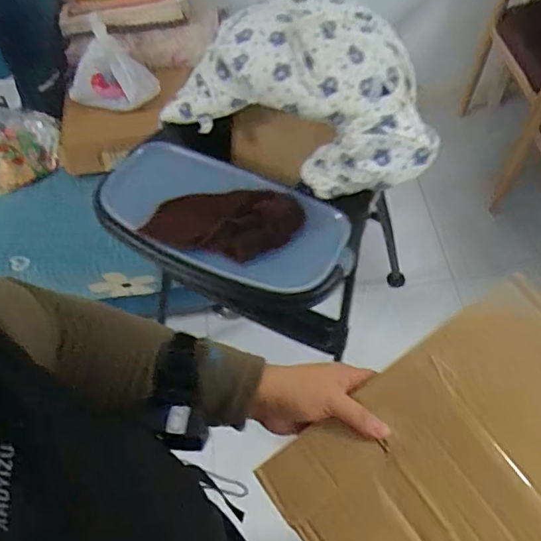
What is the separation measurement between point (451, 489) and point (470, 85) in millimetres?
1939

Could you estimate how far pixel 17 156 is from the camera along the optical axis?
1254mm

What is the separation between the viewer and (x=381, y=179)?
0.832 meters

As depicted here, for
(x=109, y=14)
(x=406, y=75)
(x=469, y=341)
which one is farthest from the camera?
(x=109, y=14)

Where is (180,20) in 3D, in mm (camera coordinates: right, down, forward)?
(-236, -651, 1352)

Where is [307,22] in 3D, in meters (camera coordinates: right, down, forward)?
(0.057, -0.378, 0.792)

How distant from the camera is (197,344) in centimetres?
45.0

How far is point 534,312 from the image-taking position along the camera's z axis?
44.8 centimetres

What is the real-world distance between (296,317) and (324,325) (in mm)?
63

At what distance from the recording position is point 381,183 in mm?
839

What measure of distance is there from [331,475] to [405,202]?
5.274 feet

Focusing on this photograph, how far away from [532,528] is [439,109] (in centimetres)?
180.7

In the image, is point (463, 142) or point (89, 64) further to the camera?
point (463, 142)

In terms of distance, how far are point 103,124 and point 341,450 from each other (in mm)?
1116

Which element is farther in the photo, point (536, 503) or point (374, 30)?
point (374, 30)

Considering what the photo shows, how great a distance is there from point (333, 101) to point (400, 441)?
1.656ft

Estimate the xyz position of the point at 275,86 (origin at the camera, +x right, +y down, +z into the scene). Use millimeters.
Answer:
(7, -276, 777)

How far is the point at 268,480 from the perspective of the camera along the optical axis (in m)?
0.446

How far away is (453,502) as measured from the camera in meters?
0.428

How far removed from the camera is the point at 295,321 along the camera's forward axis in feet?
3.637

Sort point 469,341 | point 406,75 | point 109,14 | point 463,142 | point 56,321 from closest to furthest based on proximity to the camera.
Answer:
1. point 56,321
2. point 469,341
3. point 406,75
4. point 109,14
5. point 463,142

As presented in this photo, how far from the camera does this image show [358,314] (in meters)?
1.602
